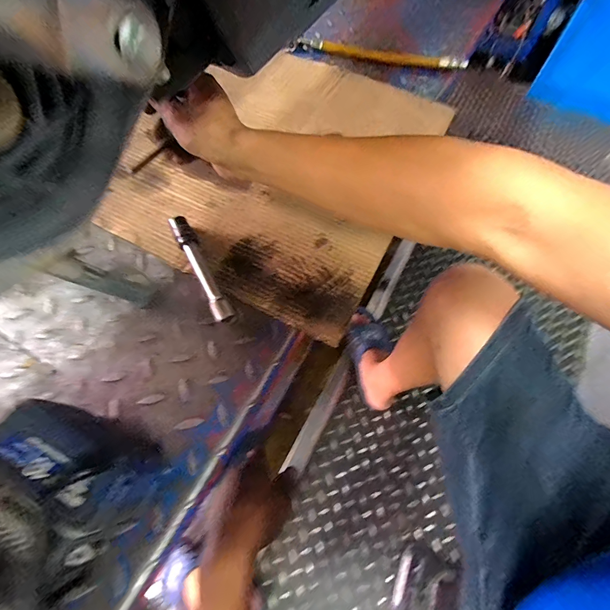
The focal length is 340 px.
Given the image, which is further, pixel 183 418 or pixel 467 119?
pixel 467 119

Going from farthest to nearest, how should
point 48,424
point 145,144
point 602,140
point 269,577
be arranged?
point 602,140 → point 269,577 → point 145,144 → point 48,424

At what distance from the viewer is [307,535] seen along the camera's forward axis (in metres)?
0.776

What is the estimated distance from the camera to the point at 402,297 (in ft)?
3.405

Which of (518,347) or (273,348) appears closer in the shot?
(273,348)

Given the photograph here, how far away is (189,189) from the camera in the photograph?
17.40 inches

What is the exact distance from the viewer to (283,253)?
1.310ft

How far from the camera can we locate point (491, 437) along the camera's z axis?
1.371ft

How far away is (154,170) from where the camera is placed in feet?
1.479

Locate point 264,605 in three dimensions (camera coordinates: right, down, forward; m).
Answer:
(-0.085, 0.636, 0.711)

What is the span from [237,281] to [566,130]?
1.697 meters

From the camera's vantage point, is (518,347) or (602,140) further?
(602,140)

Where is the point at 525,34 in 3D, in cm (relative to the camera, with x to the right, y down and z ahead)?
(89.3, -109.5, 135.9)

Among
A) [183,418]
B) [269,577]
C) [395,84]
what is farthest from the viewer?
[269,577]

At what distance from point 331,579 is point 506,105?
1779 mm

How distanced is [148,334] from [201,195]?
19.5 centimetres

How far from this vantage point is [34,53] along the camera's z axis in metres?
0.090

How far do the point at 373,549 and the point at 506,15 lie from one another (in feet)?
6.212

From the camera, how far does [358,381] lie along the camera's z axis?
2.997 ft

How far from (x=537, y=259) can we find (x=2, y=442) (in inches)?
15.82

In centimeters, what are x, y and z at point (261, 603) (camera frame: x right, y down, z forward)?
(-9.1, 63.1, 71.0)

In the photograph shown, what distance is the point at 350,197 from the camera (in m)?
0.312

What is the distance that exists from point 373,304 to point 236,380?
0.770m
